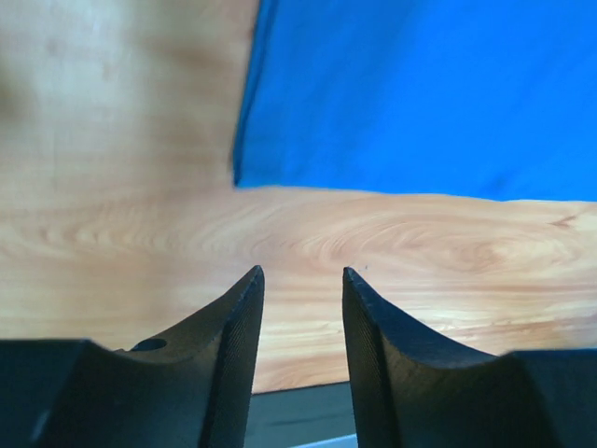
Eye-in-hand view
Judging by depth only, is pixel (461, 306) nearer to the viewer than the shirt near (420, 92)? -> no
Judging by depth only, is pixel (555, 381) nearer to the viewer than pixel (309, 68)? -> yes
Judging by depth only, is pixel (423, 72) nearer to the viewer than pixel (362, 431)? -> no
